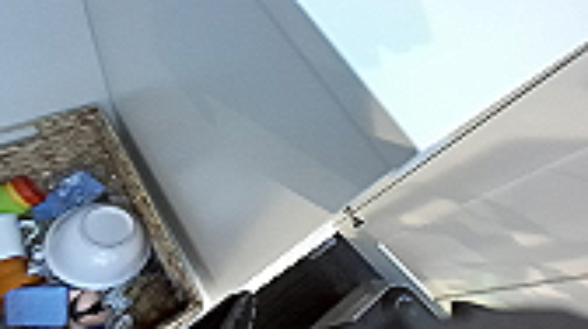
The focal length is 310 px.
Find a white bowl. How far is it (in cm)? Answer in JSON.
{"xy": [96, 246], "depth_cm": 59.3}
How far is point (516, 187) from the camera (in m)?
0.487
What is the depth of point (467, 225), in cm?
59.8
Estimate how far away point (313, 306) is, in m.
0.862
